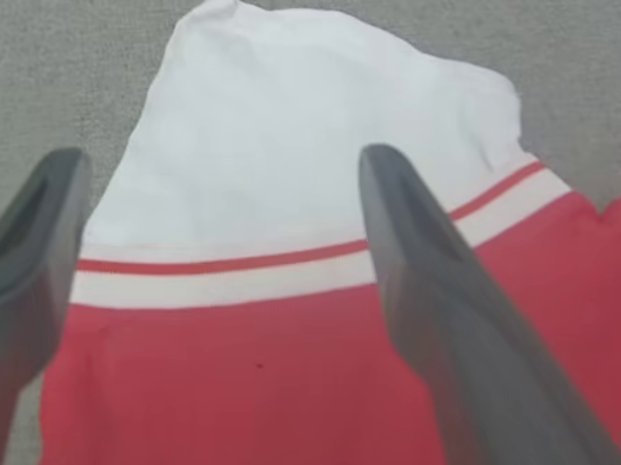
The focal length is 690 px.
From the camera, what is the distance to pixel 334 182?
24.8 cm

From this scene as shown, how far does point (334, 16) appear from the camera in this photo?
0.27 meters

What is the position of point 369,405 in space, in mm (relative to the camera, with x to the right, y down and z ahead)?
(17, 50, 214)

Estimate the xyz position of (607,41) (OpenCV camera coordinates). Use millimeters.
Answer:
(127, -82, 295)

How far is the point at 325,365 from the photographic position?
21.9cm

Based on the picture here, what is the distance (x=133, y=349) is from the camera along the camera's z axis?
8.50 inches

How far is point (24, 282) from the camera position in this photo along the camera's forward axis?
0.259 ft

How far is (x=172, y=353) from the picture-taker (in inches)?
8.52

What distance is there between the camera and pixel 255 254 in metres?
0.23

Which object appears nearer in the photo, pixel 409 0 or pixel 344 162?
pixel 344 162

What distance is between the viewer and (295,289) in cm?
23.0

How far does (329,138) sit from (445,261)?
0.17 meters

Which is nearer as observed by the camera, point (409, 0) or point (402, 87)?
point (402, 87)

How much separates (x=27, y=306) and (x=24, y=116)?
194 millimetres

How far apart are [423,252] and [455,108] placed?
0.616 feet

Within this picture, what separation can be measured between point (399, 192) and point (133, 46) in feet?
0.68

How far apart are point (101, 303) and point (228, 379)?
0.05m

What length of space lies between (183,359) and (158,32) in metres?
0.14

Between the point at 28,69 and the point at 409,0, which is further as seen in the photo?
the point at 409,0

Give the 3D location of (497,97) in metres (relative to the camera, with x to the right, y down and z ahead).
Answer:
(0.072, -0.053, 0.269)

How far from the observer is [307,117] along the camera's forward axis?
0.844ft
